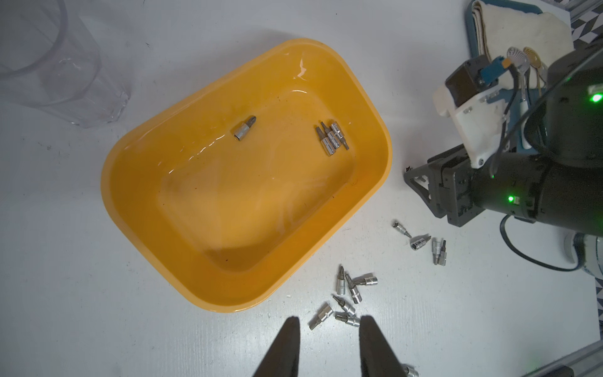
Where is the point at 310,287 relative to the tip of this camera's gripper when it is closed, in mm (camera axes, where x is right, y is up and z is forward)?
(-1, -60, 174)

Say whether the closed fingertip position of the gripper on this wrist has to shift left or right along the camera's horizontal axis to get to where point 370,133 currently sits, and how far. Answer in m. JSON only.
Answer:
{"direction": "right", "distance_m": 0.071}

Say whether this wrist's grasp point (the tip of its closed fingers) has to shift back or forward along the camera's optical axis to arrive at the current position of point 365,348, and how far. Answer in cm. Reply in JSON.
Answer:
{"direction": "back", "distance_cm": 1.8}

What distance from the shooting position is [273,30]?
28.0 centimetres

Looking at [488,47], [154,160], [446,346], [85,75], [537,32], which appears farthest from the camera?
[537,32]

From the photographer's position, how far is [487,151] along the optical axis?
0.684 ft

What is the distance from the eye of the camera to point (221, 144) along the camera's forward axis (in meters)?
0.245

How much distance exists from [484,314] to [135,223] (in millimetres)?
501

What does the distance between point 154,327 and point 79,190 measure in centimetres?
14.7

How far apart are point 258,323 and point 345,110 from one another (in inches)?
10.34

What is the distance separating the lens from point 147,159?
189mm

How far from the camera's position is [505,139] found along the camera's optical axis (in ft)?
0.646

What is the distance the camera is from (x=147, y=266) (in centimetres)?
21.7

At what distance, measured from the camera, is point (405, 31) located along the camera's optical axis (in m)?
0.352

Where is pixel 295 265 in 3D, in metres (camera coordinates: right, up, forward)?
(-0.014, -0.061, 0.196)

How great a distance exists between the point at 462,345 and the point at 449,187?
10.80 inches

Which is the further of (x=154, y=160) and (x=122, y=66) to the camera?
(x=122, y=66)

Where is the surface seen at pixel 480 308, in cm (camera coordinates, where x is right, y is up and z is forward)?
(28.5, -17.9, 35.4)

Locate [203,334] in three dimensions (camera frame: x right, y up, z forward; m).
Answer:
(-0.117, -0.141, 0.229)

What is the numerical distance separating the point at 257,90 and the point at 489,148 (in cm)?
24.4

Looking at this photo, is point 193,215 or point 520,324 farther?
point 520,324

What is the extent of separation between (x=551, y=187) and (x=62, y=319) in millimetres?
437

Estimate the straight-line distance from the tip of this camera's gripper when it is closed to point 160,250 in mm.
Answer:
150

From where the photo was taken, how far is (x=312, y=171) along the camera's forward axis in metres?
0.278

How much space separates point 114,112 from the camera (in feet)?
0.679

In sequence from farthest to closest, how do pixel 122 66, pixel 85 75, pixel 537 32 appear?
pixel 537 32 > pixel 122 66 > pixel 85 75

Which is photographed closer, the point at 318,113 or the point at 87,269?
the point at 87,269
